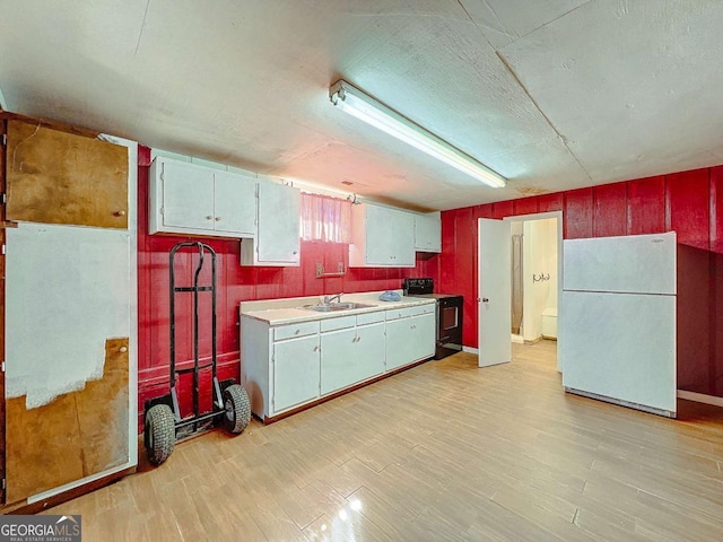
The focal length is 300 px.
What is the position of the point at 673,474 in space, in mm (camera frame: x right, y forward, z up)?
(2164, 2061, -1413)

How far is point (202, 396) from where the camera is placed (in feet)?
9.75

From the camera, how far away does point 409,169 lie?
10.4 ft

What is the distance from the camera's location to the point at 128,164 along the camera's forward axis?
2027 millimetres

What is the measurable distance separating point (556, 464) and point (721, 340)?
2.68 meters

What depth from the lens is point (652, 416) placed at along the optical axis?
2.92 m

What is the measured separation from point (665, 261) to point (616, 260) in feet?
1.21

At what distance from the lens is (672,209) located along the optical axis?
3354 millimetres

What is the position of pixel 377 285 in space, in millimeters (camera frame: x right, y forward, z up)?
(260, 4727, -224)

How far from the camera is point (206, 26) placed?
129 cm

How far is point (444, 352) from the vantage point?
4.79 m

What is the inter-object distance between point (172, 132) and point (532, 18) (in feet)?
8.01

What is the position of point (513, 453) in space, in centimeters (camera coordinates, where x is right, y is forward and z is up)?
(118, 231, -142)

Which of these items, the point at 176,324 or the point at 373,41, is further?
the point at 176,324

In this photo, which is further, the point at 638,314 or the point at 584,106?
the point at 638,314

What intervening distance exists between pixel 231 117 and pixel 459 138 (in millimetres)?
1744

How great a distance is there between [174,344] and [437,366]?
11.0ft

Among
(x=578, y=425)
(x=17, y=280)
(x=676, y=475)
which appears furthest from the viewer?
(x=578, y=425)

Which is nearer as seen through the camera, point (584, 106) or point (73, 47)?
point (73, 47)

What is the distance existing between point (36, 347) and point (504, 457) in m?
3.17

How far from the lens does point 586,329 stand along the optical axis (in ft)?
10.9

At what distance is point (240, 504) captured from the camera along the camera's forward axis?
1808mm

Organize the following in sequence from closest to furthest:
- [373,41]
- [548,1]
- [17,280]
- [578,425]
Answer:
1. [548,1]
2. [373,41]
3. [17,280]
4. [578,425]
